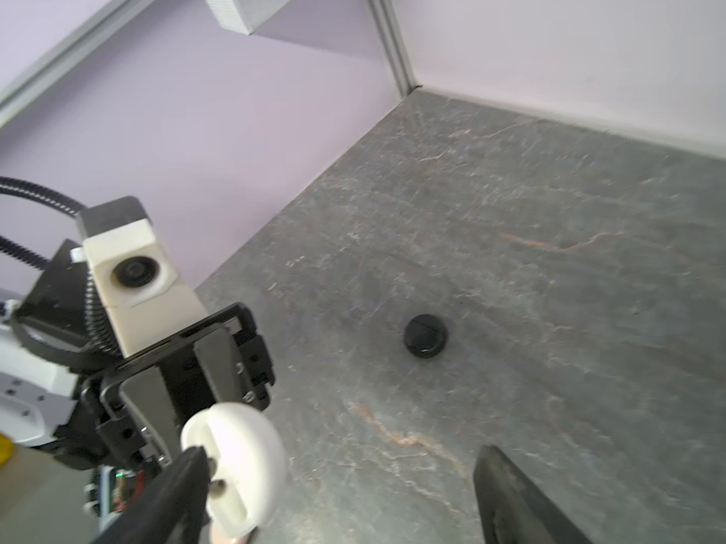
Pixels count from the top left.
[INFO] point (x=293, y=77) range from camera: 663 millimeters
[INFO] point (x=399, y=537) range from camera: 320 millimeters
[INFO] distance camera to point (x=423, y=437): 360 millimeters
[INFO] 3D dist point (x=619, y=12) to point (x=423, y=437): 491 millimeters
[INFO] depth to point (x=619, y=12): 411 millimeters
